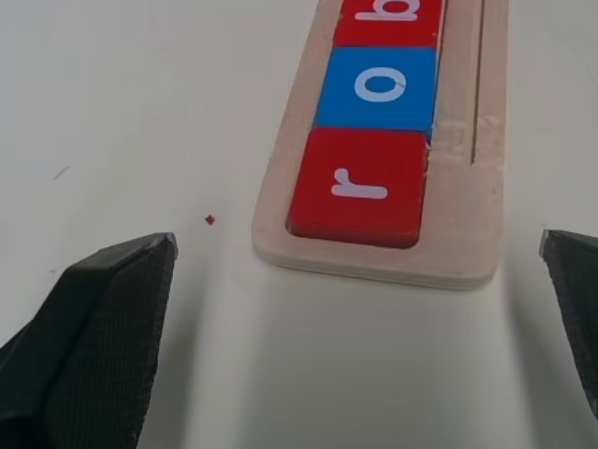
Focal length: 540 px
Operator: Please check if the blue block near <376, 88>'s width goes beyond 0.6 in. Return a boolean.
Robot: True
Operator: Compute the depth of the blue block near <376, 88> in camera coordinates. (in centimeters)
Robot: I'd say 14 cm.
